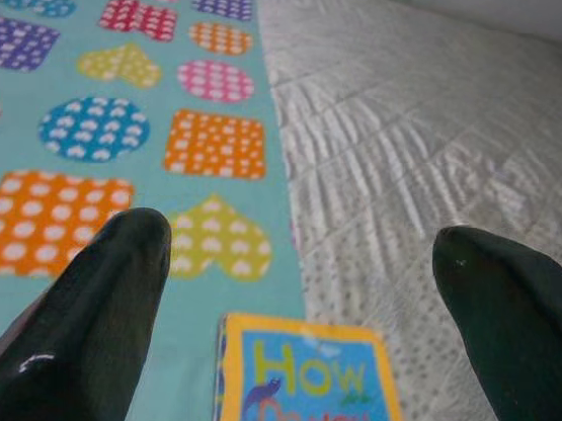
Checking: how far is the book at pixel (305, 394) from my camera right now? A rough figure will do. 0.36 m from the camera.
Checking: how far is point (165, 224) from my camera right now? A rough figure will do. 0.10 m from the camera.
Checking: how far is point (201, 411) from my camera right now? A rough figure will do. 0.33 m from the camera.
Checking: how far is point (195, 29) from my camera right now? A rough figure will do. 0.82 m from the camera.
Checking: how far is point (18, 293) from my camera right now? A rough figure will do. 0.37 m from the camera.
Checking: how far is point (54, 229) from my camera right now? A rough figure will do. 0.42 m from the camera.
